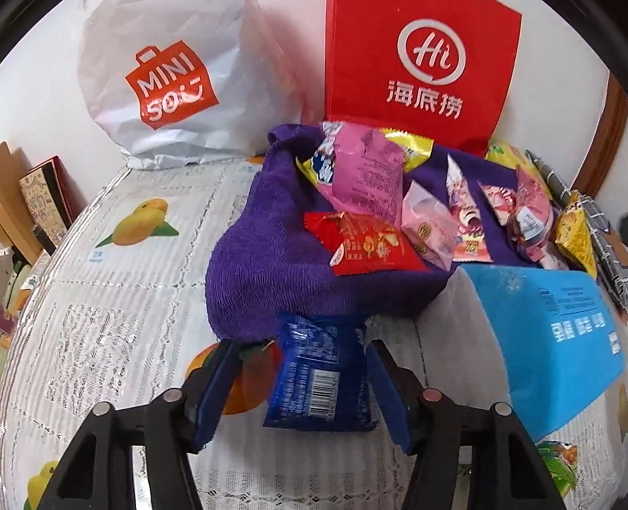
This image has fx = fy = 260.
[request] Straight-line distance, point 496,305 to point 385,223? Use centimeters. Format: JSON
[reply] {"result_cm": 7.9}
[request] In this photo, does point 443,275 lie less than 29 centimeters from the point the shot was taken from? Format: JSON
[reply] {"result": true}
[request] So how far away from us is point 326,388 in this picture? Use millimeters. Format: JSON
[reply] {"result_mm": 101}
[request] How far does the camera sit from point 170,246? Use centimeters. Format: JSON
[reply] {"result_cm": 17.5}
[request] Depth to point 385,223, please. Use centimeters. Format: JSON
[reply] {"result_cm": 14.7}
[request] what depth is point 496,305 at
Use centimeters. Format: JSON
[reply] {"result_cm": 8.6}
